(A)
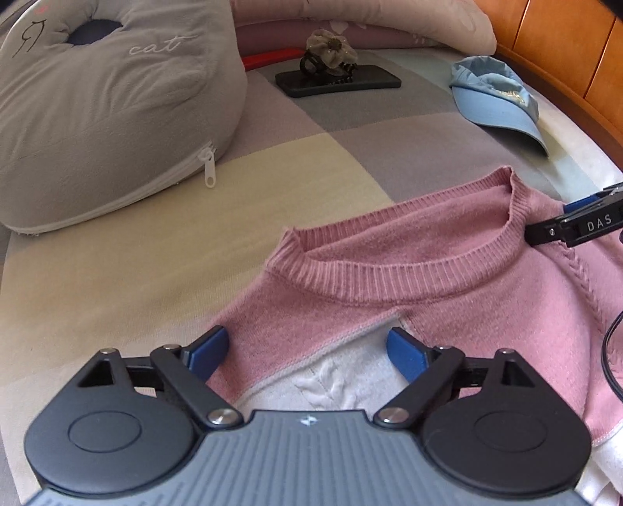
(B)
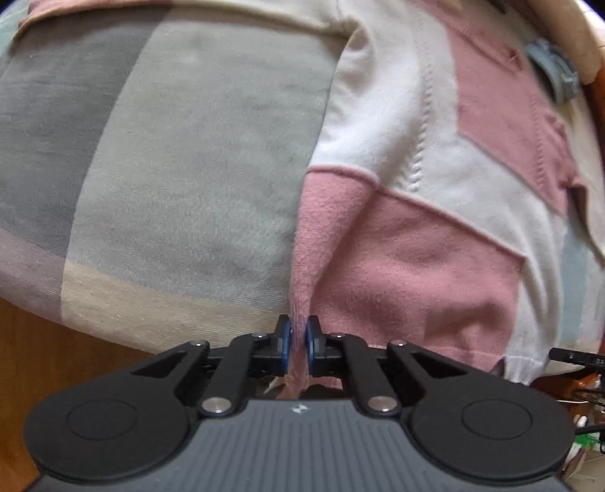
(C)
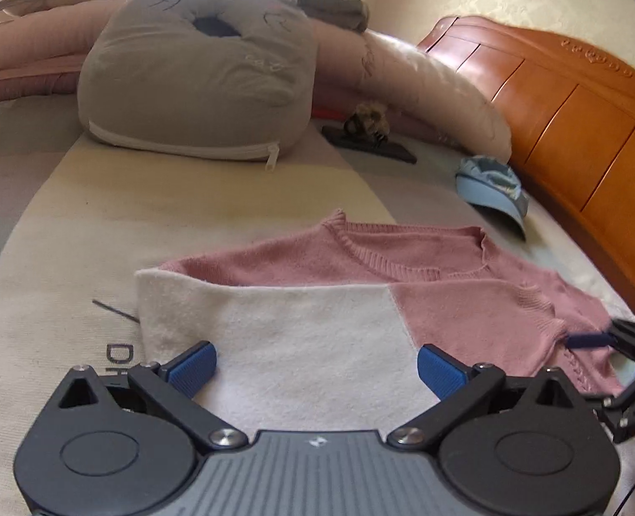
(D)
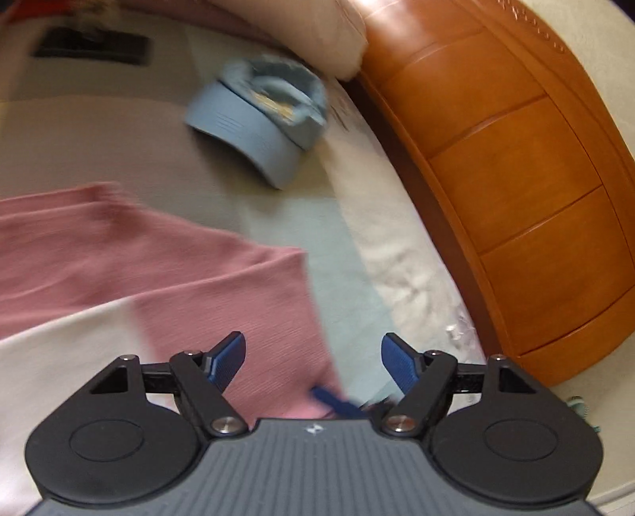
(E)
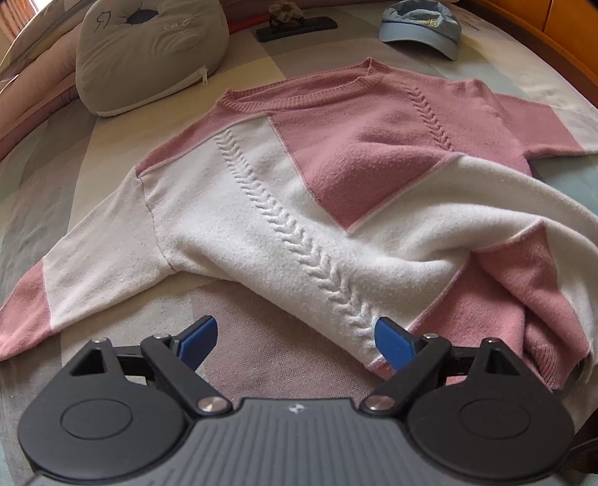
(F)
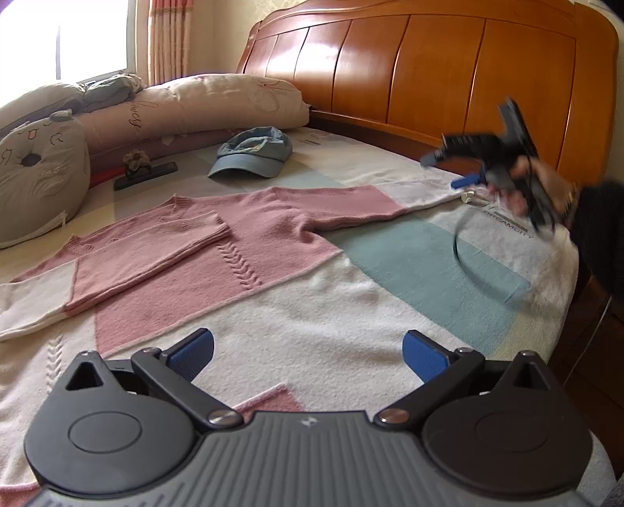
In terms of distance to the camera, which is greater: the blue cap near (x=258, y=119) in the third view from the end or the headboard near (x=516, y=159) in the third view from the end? The headboard is deeper.
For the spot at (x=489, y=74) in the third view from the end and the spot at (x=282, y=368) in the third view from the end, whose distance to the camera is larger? The spot at (x=489, y=74) in the third view from the end, I'd say.
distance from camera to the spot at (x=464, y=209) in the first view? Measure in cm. Its depth is about 19.3 centimetres.
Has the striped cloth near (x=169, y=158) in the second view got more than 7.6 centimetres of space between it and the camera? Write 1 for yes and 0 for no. 1
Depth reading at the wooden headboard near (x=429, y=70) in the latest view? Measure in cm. Roughly 61.6 centimetres.
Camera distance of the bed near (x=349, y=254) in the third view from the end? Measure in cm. I'd say 36.5 centimetres.
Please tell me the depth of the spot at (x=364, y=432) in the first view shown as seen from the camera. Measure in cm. The camera is 5.8 centimetres from the spot at (x=364, y=432) in the first view shown.
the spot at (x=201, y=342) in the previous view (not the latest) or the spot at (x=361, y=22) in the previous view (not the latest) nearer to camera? The nearer one is the spot at (x=201, y=342) in the previous view (not the latest).
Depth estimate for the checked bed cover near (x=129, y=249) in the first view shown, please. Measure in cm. The depth is 17.3 centimetres.
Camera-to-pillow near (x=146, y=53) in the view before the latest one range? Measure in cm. Roughly 34.2 centimetres from the viewpoint.
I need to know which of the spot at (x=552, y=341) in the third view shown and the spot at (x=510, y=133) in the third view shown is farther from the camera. The spot at (x=510, y=133) in the third view shown.
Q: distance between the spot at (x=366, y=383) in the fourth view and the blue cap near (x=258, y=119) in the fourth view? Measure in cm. Somewhere around 29.9 centimetres.
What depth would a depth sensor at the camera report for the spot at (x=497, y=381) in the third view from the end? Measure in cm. That's 7.5 centimetres.
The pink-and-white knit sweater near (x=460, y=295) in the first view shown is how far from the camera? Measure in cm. Close to 16.1 centimetres.
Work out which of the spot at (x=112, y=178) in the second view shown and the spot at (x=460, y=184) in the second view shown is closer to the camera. The spot at (x=112, y=178) in the second view shown, it seems.
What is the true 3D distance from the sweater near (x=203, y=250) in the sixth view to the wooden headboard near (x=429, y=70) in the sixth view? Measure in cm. Close to 74.0 centimetres.
